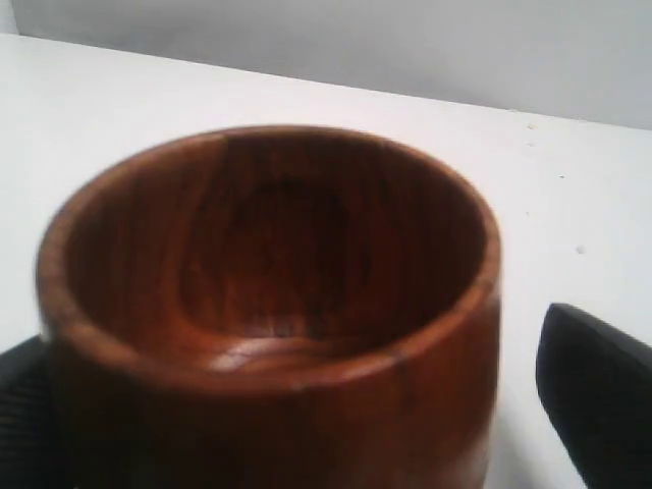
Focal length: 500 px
Next: pixel <104, 73> or pixel <462, 152>, which is closer to the camera?
[A] pixel <104, 73>
[B] pixel <462, 152>
Answer:
B
Can you tell me which is farther away, pixel <564, 281> or pixel <572, 127>?
[A] pixel <564, 281>
[B] pixel <572, 127>
Answer:
B
Need depth of pixel <567, 126> from the camera.
[A] 33.6 centimeters
[B] 227.5 centimeters
[C] 120.3 centimeters
[D] 63.6 centimeters
Answer:
A
I'd like the distance from the camera to pixel <449, 26>.
[A] 22.1 centimeters
[B] 56.0 centimeters
[C] 35.2 centimeters
[D] 89.1 centimeters
Answer:
C
Now find how far pixel <449, 26> is from pixel <462, 152>.
[A] 28.0 centimeters
[B] 10.9 centimeters
[C] 44.8 centimeters
[D] 17.5 centimeters
Answer:
B
what is distance between pixel <572, 127> and pixel <220, 89>
[A] 5.3 centimeters
[B] 24.4 centimeters
[C] 11.4 centimeters
Answer:
B
Depth of pixel <220, 89> from the viewer?
[A] 36.7 centimeters
[B] 22.0 centimeters
Answer:
A
